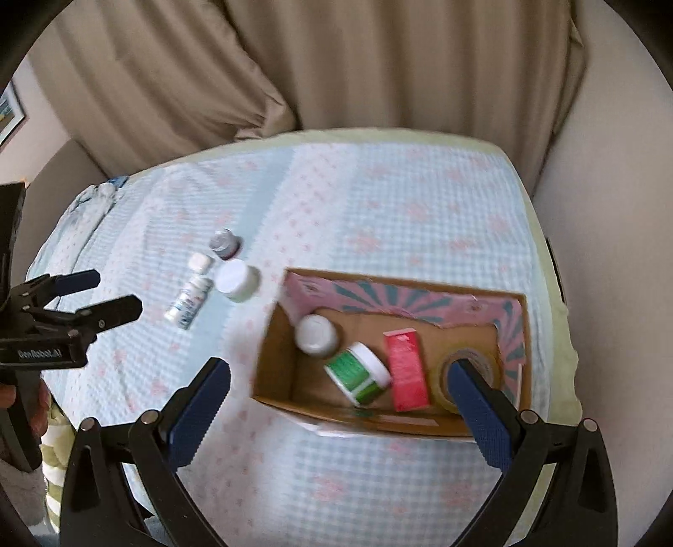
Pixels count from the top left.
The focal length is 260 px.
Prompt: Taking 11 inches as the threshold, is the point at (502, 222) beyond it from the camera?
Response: Yes

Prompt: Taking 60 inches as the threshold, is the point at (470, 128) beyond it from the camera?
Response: No

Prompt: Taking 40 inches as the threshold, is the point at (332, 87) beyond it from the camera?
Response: No

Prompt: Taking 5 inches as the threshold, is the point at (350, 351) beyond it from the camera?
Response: Yes

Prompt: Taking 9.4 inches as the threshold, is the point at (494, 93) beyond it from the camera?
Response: Yes

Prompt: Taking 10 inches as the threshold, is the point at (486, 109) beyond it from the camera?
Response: Yes

